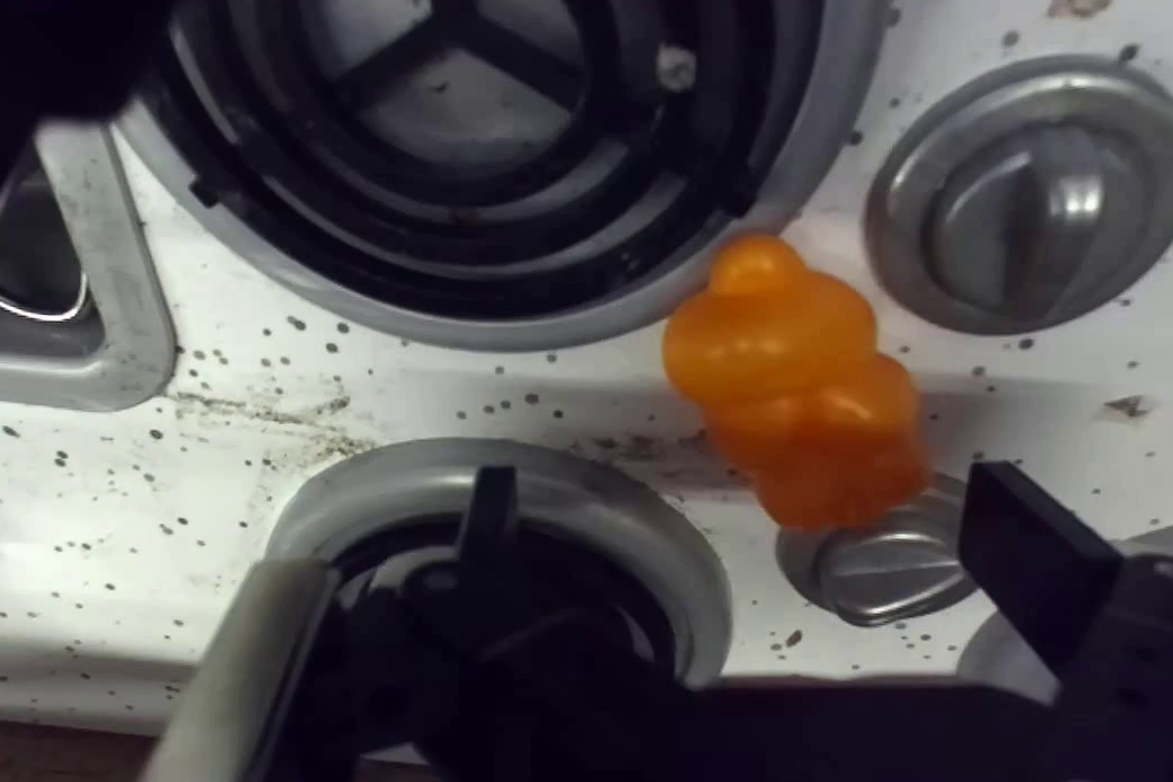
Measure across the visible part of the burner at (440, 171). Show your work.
Physical size ≈ 12.3 cm
Edge pixels: (155, 171), (823, 171)
Size in the image = 823 − 155 = 668 px
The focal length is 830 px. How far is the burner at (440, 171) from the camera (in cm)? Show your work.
Distance = focal length × physical size / size in the image = 830 × 12.3 / 668 = 15.3 cm
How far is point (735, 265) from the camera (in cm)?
14.7
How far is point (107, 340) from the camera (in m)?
0.194
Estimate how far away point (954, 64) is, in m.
0.138
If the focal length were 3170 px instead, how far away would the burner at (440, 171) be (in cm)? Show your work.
Distance = focal length × physical size / size in the image = 3170 × 12.3 / 668 = 58.4 cm
